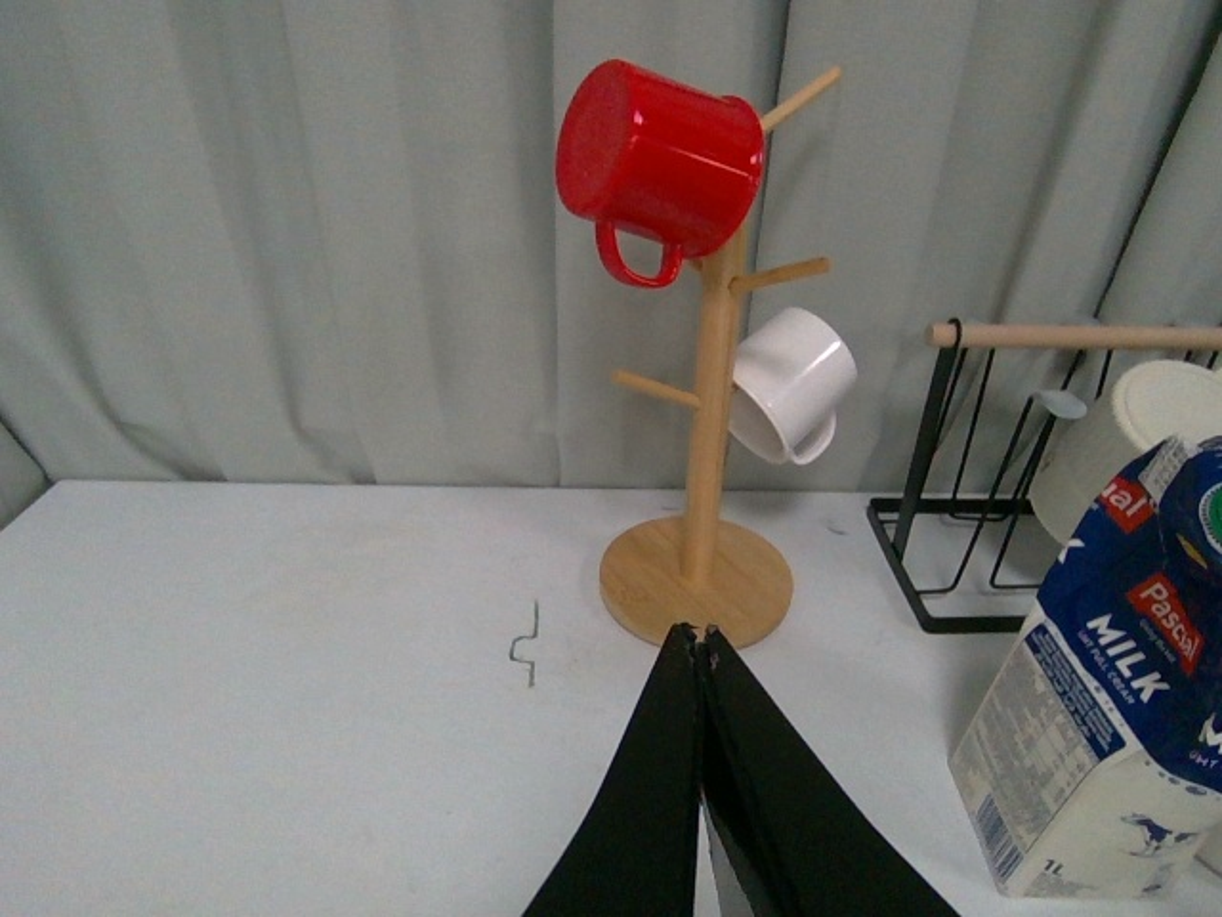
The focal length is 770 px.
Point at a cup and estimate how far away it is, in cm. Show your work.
Location: (659, 157)
Opposite edges: (620, 279), (683, 84)
Apparent size = √((683 - 620)² + (279 - 84)²) = 205 px
Physical size ≈ 8.4 cm
Distance from the camera = focal length × physical size / apparent size = 770 × 8.4 / 205 = 31.6 cm
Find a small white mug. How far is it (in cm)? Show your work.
Location: (795, 367)
Opposite edges: (759, 456), (815, 317)
Apparent size = √((815 - 759)² + (456 - 317)²) = 150 px
Physical size ≈ 9.0 cm
Distance from the camera = focal length × physical size / apparent size = 770 × 9.0 / 150 = 46.2 cm
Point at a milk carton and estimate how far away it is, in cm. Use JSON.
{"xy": [1089, 755], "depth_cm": 29.1}
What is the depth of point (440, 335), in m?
0.504
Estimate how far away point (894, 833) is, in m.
0.365
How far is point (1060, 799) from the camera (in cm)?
30.3
